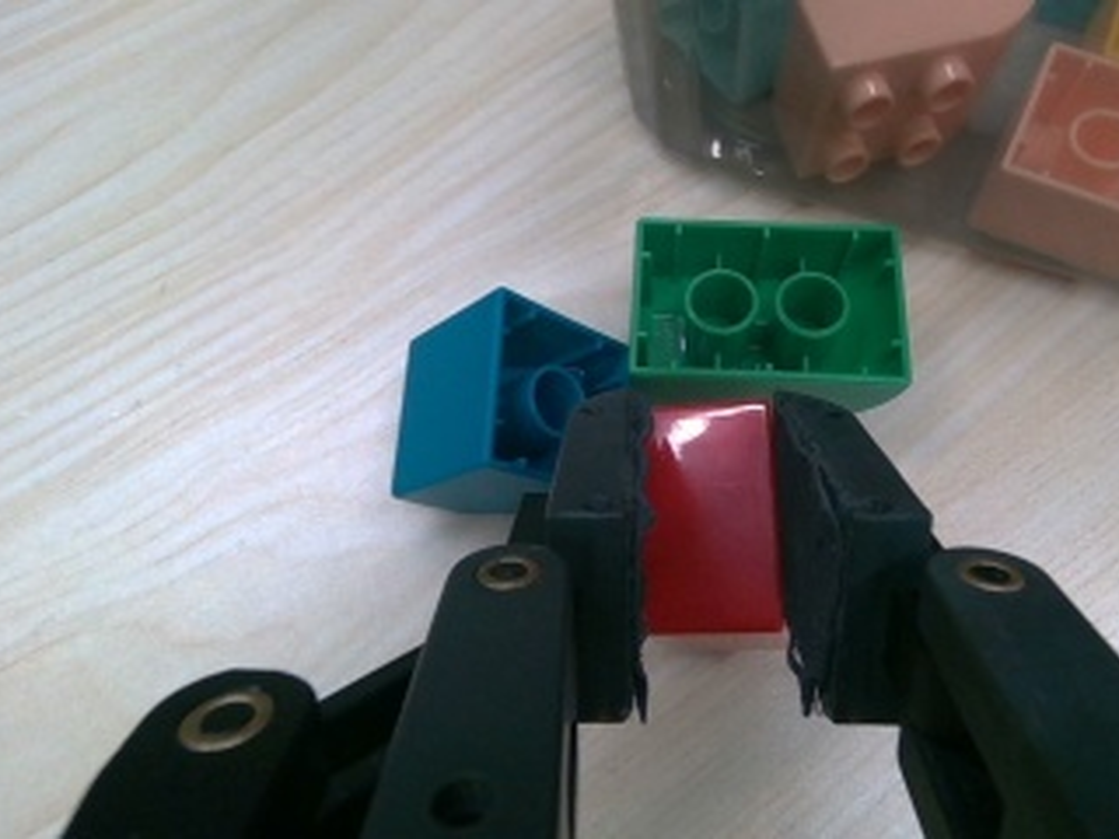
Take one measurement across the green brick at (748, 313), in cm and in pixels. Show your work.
Real span ≈ 4.8 cm
Edges: (631, 310), (907, 319)
Apparent span = √((907 − 631)² + (319 − 310)²) = 276 px
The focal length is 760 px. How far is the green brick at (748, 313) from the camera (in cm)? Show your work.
Depth = focal length × real span ÷ apparent span = 760 × 4.8 ÷ 276 = 13.2 cm
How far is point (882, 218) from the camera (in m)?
0.165
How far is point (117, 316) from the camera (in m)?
0.166
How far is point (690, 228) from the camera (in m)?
0.140
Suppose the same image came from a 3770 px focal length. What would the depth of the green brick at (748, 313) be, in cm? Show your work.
Depth = focal length × real span ÷ apparent span = 3770 × 4.8 ÷ 276 = 65.6 cm
